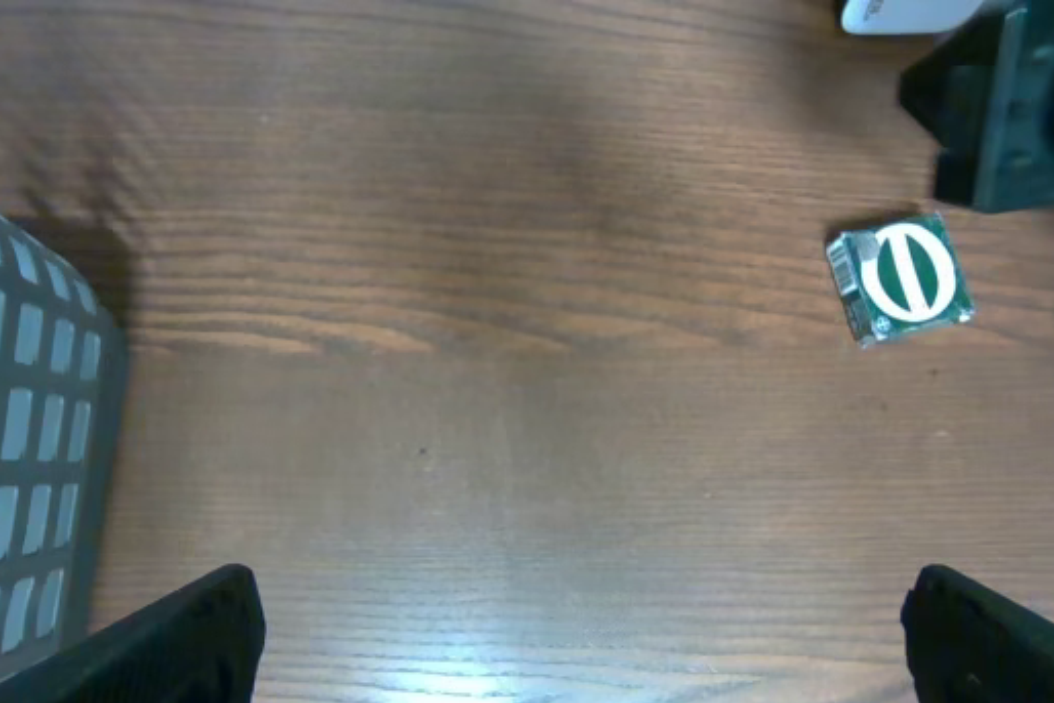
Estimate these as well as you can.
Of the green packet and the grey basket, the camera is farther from the green packet.
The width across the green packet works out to 71mm.
